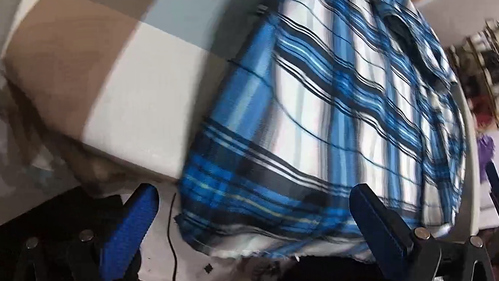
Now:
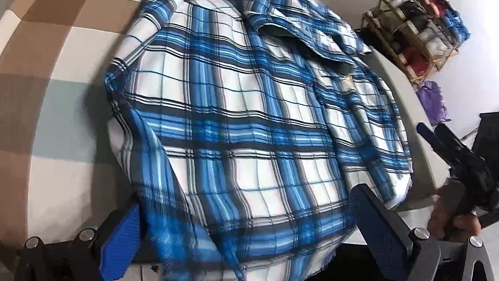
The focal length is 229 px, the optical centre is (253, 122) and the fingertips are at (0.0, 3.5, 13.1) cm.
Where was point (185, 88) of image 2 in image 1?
[328, 35]
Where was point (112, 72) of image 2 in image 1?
out of view
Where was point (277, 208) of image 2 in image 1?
[380, 188]
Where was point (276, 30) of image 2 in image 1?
[396, 24]
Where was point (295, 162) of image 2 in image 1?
[397, 151]
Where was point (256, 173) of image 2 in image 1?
[374, 145]
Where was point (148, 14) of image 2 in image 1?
out of view
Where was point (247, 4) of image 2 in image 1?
out of view
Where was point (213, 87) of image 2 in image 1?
[350, 46]
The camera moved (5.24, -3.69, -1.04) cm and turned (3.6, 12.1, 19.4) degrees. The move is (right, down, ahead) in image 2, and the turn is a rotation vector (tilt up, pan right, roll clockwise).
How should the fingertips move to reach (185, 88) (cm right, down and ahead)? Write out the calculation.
In image 1: (328, 35)
Lens distortion: too large to triangulate
Depth ≈ 16.9 cm
Right of the camera ≈ -5.3 cm
Down from the camera ≈ -2.6 cm
From the fingertips = (right, down, depth) - fingertips = (-5.3, -2.6, 16.9) - (0.0, 3.5, 13.1) = (-5.3, -6.1, 3.8) cm
Would closing now pinch that exact spot? no
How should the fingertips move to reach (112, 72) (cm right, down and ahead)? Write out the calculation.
In image 1: out of view, so can't triangulate
Depth ≈ 12.4 cm
Right of the camera ≈ -9.0 cm
Down from the camera ≈ -3.2 cm
From the fingertips = (right, down, depth) - fingertips = (-9.0, -3.2, 12.4) - (0.0, 3.5, 13.1) = (-9.0, -6.7, -0.7) cm
Would closing now pinch that exact spot? no
